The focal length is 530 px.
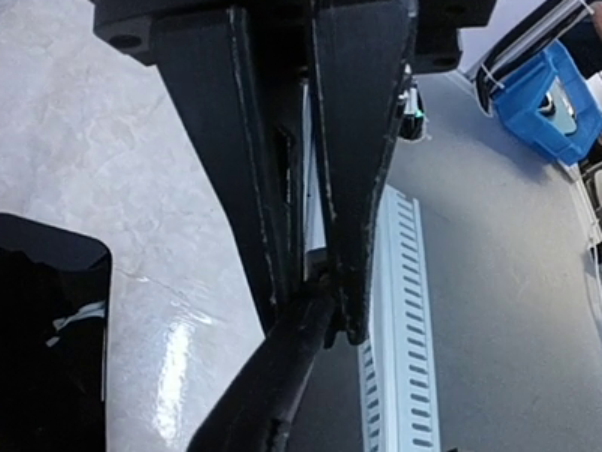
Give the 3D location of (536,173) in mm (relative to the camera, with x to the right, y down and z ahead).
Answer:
(343, -76, 719)

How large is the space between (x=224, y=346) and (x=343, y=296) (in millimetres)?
187

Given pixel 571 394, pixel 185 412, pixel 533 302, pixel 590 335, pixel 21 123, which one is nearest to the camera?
pixel 185 412

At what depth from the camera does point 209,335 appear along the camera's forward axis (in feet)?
0.937

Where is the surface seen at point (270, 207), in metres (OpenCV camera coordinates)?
(-0.006, -0.004, 0.111)

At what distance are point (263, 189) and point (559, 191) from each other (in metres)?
0.759

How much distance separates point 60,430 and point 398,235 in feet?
1.002

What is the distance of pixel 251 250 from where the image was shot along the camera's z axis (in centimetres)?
11.5

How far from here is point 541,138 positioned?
725 mm

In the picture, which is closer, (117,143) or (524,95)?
(117,143)

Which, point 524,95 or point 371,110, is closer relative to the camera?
point 371,110

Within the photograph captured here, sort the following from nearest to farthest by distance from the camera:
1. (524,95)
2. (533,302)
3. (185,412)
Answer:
(185,412) < (533,302) < (524,95)

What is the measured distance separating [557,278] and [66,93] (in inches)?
21.81

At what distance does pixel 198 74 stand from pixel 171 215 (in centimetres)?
21.8

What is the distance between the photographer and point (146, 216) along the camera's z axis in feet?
0.983

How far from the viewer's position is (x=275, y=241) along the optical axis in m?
0.113

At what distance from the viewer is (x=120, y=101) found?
33.0 cm

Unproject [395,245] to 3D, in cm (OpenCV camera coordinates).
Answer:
(7.6, 1.6, 42.3)

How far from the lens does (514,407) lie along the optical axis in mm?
407

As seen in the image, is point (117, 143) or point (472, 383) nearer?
point (117, 143)

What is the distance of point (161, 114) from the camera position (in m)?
0.347

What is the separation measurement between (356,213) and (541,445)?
1.322 feet

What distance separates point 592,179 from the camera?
2195 mm
